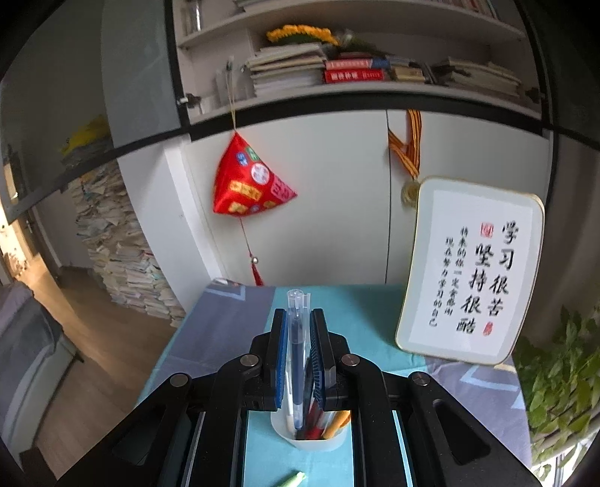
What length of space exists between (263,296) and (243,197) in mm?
199

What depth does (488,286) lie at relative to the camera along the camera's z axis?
21.9 centimetres

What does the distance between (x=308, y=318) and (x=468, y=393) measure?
27.8cm

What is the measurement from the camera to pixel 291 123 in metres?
0.45

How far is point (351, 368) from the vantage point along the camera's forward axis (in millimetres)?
75

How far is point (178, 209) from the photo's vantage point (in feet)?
1.89

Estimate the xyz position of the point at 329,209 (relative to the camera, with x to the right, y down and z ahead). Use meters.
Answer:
(0.076, -0.113, 0.560)

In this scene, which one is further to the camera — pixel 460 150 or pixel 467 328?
pixel 460 150

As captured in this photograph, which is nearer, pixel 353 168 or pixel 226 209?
pixel 226 209

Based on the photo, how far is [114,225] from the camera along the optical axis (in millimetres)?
820

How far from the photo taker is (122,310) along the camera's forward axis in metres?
1.22

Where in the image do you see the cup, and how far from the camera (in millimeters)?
[311, 436], 151 millimeters

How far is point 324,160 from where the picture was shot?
491mm

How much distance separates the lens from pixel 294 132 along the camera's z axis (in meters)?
0.47

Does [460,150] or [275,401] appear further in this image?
[460,150]

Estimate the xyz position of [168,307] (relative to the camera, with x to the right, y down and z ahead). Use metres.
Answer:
(-0.667, 0.266, 1.039)

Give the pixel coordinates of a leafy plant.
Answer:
(563, 378)

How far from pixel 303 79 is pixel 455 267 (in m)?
0.51

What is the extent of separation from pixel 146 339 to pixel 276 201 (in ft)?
3.61
